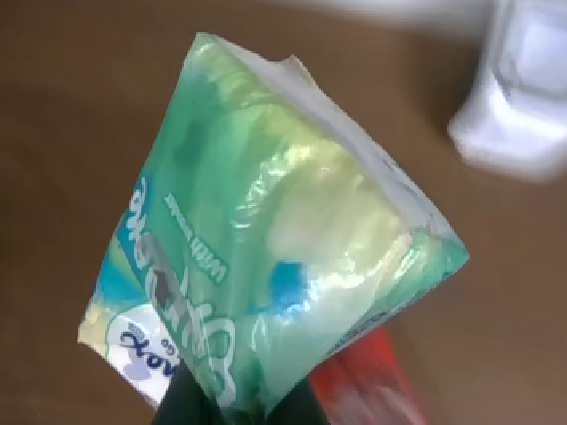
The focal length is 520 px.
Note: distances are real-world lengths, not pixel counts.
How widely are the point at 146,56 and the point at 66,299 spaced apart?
227 mm

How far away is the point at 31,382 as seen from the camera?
0.36 metres

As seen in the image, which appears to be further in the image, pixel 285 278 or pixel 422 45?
pixel 422 45

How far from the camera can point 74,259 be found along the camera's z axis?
39.7cm

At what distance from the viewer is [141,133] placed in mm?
441

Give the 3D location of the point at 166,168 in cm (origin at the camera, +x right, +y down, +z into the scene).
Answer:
(-2.0, -0.8, 8.8)

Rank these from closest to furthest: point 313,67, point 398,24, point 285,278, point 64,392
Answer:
1. point 285,278
2. point 64,392
3. point 313,67
4. point 398,24

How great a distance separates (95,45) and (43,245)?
0.19 m

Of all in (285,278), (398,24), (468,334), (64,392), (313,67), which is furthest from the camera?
(398,24)

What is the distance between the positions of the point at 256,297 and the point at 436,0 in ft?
1.64

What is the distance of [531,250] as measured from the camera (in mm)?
472

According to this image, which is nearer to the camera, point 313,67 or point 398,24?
point 313,67

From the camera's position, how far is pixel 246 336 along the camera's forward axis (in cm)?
7.3

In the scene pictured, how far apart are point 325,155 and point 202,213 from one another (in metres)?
0.02

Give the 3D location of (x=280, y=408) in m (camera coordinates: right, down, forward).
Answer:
(-0.001, 0.027, 0.073)

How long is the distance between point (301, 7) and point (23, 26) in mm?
265

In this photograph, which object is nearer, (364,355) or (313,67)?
(364,355)

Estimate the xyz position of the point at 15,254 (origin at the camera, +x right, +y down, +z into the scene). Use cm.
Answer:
(-20.9, 3.3, 39.0)

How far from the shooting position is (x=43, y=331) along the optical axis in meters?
0.38

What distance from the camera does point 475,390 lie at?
1.390 feet

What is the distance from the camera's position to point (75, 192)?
41.4 centimetres

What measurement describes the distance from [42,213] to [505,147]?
0.40m

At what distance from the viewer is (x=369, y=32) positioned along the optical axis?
517 millimetres
